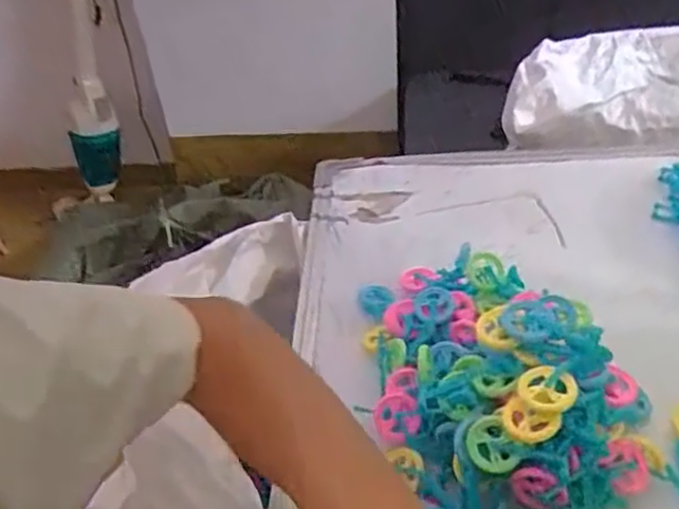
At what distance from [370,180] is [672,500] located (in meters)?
0.403

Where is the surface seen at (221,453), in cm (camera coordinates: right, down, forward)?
(-8.0, 13.4, 44.8)

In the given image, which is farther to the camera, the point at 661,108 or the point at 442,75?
the point at 442,75

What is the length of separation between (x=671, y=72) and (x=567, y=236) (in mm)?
473

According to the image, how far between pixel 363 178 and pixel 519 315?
33.5 cm

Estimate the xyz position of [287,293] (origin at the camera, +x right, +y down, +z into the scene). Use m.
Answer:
(-0.050, 0.037, 0.639)

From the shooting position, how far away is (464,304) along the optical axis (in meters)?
0.492

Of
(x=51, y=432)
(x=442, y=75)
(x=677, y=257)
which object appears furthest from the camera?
(x=442, y=75)

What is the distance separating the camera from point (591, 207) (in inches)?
24.94

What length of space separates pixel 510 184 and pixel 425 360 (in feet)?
0.986

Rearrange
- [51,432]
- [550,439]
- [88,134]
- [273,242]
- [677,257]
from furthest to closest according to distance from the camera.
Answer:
[88,134]
[273,242]
[677,257]
[550,439]
[51,432]

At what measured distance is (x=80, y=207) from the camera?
5.294 ft

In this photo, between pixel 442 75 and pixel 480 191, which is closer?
pixel 480 191

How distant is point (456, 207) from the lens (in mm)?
650

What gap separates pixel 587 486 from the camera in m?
0.373

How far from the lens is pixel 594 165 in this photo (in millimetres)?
677

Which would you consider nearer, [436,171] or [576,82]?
[436,171]

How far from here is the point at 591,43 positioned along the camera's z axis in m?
0.931

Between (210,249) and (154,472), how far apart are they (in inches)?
8.55

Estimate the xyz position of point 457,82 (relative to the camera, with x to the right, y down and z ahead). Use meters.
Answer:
(0.232, -0.337, 1.303)

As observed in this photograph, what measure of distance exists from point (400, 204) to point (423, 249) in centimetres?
5.9

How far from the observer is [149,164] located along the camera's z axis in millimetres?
1672

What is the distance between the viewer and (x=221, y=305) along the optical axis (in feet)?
1.256
